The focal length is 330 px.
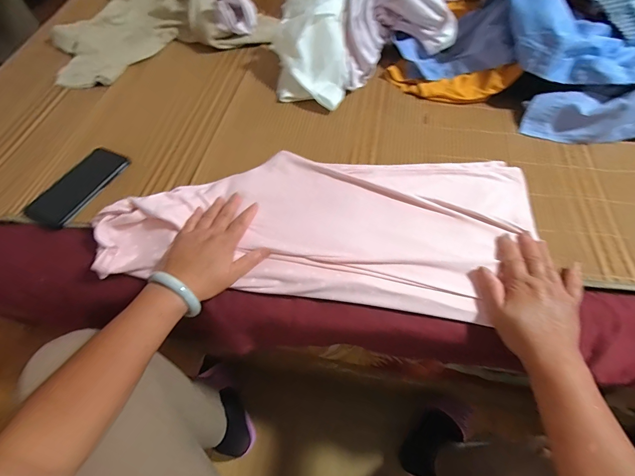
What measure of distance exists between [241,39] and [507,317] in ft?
2.434

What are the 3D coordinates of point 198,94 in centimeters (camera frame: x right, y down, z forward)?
(-24.0, -29.0, 66.6)

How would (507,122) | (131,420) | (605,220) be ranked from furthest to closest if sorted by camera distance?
(507,122)
(605,220)
(131,420)

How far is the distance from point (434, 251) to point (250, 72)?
0.536 m

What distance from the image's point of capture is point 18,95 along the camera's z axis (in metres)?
0.669

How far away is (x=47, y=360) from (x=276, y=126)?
486 mm

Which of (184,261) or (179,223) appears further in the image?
(179,223)

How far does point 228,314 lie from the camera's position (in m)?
0.467

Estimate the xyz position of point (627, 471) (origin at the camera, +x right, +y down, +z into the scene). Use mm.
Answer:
(262, 197, 278)

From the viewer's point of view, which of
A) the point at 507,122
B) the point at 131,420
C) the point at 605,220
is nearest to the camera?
the point at 131,420

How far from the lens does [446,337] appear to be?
0.434 m

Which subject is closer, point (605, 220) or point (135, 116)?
point (605, 220)

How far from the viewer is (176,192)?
494 millimetres

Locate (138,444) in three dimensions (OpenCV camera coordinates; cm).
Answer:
(-21.7, 25.1, 40.6)

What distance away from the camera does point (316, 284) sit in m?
0.436

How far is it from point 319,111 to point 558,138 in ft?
1.395

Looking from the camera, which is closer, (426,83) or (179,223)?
(179,223)

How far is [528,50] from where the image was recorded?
21.79 inches

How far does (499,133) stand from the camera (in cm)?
58.3

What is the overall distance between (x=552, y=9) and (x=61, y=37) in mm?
990

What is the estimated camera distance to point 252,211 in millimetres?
500

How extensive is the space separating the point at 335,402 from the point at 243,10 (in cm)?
89.7

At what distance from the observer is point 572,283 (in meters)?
0.412
